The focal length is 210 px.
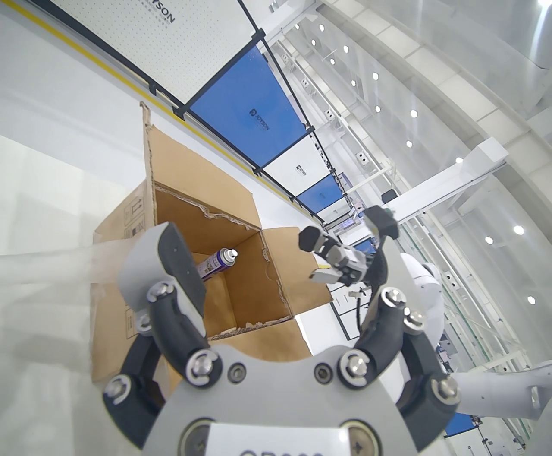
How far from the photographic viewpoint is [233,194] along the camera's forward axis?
0.505 metres

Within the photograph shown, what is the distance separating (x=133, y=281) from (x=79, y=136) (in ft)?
5.158

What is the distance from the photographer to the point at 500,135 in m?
3.667

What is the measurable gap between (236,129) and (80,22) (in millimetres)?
1650

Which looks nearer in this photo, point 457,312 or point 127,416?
point 127,416

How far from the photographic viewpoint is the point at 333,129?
635.2 centimetres

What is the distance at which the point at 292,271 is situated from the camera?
0.499m

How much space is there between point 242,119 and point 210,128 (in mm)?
410

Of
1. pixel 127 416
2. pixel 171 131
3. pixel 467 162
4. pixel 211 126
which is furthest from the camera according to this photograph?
pixel 467 162

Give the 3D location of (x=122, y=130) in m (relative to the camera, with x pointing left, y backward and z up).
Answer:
(1.115, -1.397, 0.690)

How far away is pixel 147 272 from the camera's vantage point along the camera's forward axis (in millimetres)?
84

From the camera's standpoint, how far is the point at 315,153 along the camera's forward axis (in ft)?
12.201

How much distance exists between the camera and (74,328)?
26.3 centimetres

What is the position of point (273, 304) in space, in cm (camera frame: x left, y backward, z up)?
(1.4, -46.5, -17.2)

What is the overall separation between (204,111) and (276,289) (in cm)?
249.7

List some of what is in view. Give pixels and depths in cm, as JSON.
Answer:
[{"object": "purple spray can", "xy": [217, 261], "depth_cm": 44.3}]

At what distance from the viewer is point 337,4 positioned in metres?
5.177

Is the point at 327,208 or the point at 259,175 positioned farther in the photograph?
the point at 327,208
